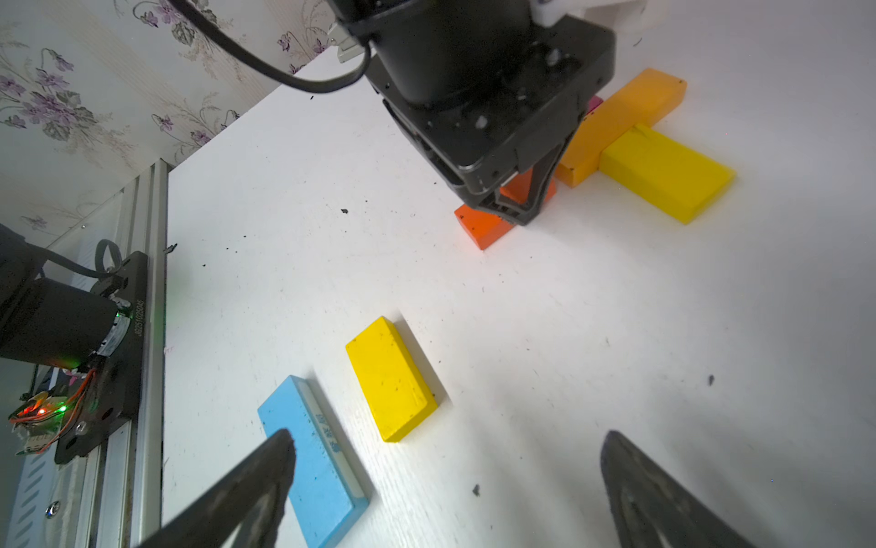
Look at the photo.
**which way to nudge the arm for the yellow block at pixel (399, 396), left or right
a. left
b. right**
a

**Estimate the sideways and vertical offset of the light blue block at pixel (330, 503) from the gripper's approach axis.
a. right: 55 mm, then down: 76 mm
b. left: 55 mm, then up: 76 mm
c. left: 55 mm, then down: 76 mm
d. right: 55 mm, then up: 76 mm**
c

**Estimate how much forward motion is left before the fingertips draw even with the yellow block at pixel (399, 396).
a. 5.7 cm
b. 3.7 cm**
a

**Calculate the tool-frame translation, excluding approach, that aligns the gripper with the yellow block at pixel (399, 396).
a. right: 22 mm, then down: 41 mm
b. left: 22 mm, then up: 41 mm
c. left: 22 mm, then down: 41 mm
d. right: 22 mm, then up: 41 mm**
c

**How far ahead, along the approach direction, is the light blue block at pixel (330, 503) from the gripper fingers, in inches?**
1.0 in.

